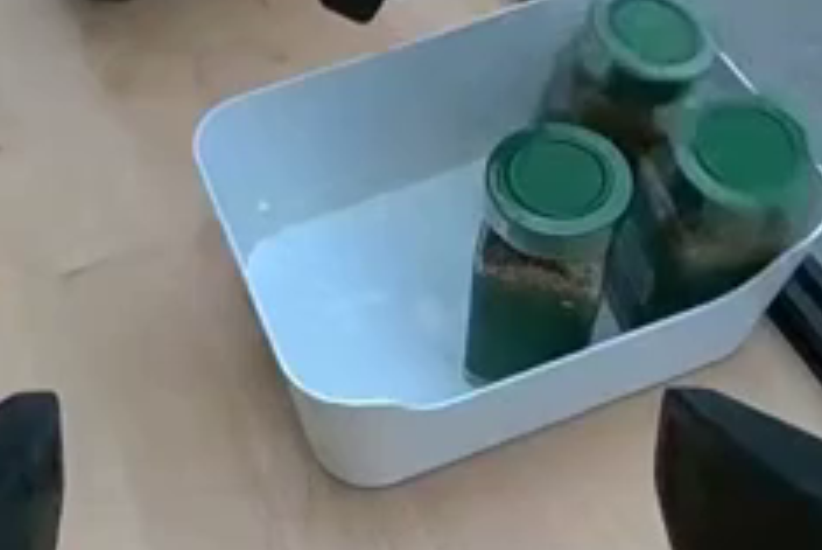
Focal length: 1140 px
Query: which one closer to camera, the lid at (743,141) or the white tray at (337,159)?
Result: the lid
